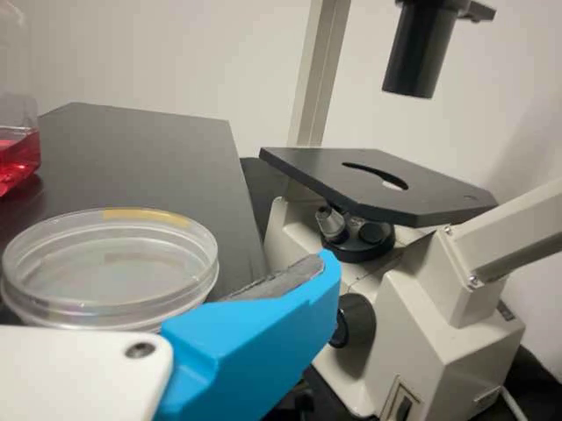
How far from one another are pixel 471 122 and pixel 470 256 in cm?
66.1

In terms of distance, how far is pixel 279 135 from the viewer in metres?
1.08

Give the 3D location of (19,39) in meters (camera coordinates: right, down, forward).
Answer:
(-0.180, -0.117, 0.266)

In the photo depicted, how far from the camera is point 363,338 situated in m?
0.32

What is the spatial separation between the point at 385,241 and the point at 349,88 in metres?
0.78

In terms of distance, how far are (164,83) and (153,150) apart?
0.64 meters

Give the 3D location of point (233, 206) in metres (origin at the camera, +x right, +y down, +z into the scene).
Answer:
(-0.039, -0.003, 0.308)

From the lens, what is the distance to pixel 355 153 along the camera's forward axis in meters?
0.46

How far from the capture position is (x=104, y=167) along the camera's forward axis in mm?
348

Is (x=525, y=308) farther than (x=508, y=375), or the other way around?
(x=525, y=308)

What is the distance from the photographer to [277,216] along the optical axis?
452 mm

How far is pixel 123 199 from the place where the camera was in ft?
0.95

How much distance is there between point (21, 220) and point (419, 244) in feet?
0.94

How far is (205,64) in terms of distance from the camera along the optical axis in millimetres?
982

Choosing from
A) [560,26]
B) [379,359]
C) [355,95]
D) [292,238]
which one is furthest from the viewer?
[355,95]

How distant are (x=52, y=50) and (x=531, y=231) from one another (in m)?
1.06

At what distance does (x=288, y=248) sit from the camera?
43.3 cm

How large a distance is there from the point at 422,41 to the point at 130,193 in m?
0.27

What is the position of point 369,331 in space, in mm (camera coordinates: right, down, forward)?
(73, 103, 323)

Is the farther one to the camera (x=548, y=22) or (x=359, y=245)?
(x=548, y=22)

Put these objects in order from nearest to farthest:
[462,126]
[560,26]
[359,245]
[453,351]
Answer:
[453,351], [359,245], [560,26], [462,126]

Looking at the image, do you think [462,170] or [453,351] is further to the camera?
[462,170]

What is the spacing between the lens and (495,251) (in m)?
0.27
